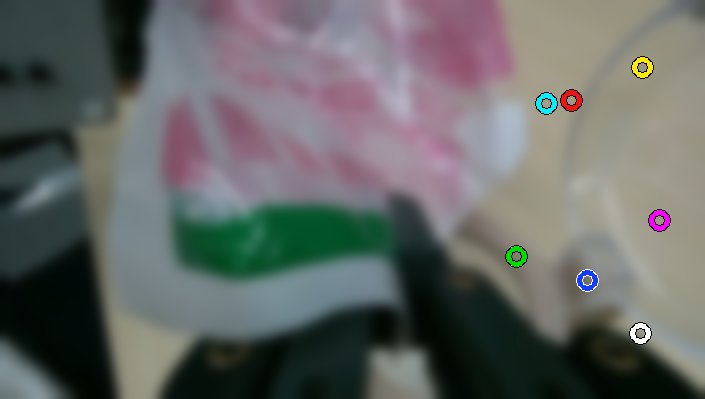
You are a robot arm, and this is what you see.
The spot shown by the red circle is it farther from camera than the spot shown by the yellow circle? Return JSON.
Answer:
{"result": true}
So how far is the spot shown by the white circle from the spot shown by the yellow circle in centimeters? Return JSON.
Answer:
{"result_cm": 16.4}
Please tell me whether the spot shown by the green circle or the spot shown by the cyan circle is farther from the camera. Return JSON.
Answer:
{"result": "spot shown by the cyan circle"}
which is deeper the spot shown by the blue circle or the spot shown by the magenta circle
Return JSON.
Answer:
{"result": "spot shown by the magenta circle"}
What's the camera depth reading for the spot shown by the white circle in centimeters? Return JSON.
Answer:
{"result_cm": 19.2}
